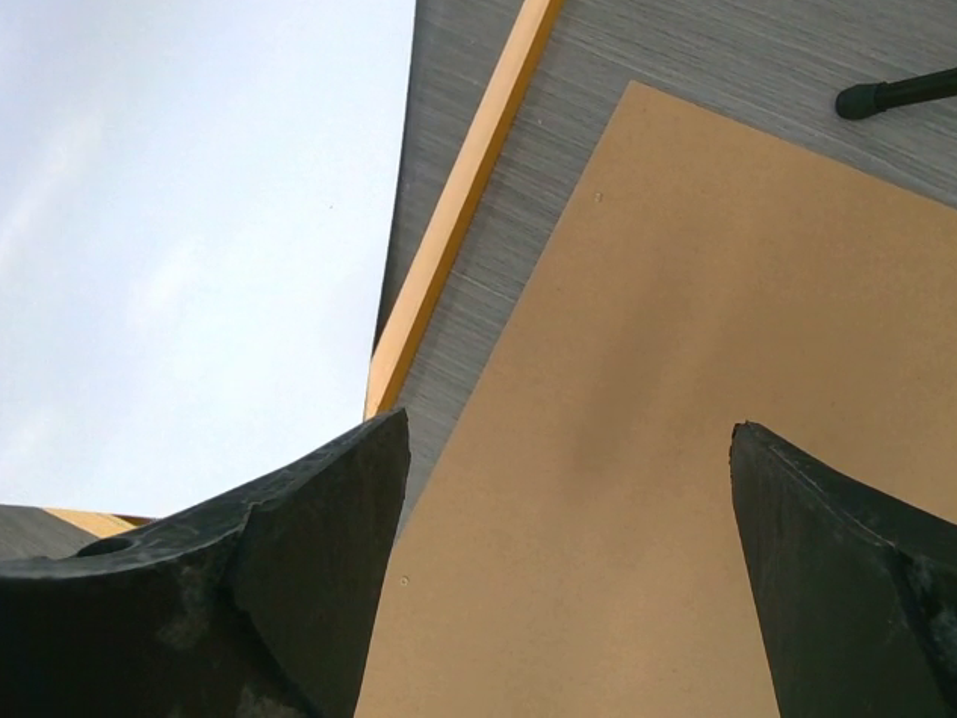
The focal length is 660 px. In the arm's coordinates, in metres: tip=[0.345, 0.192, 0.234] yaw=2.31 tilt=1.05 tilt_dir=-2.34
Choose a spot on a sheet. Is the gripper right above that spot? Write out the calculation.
Sheet: pixel (170, 127)
Where the gripper would land: (617, 453)
Gap right in the image: about -0.290 m
Gap up in the image: about 0.210 m
Image right, in the arm's axes = (cos(yaw), sin(yaw)) = (cos(2.31), sin(2.31)) = (-0.674, 0.739)
Image up, in the arm's axes = (-sin(yaw), cos(yaw)) = (-0.739, -0.674)
Move = gap right * image right + gap up * image up = -0.290 * (-0.674, 0.739) + 0.210 * (-0.739, -0.674) = (0.040, -0.356) m
Goal = tip + move = (0.345, 0.192) + (0.040, -0.356) = (0.385, -0.164) m
Distance to move = sqrt(0.040^2 + (-0.356)^2) = 0.358 m
Lined up (within 0.02 m)? 0.358 >= 0.02, so no
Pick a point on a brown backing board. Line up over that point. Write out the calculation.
Brown backing board: pixel (767, 290)
Where the gripper would land: (617, 453)
Gap right in the image: about 0.084 m
Gap up in the image: about 0.089 m
Image right, in the arm's axes = (cos(yaw), sin(yaw)) = (cos(2.31), sin(2.31)) = (-0.674, 0.739)
Image up, in the arm's axes = (-sin(yaw), cos(yaw)) = (-0.739, -0.674)
Move = gap right * image right + gap up * image up = 0.084 * (-0.674, 0.739) + 0.089 * (-0.739, -0.674) = (-0.122, 0.002) m
Goal = tip + move = (0.345, 0.192) + (-0.122, 0.002) = (0.223, 0.194) m
Distance to move = sqrt((-0.122)^2 + 0.002^2) = 0.122 m
Lined up before the move (within 0.02 m)? 0.122 >= 0.02, so no
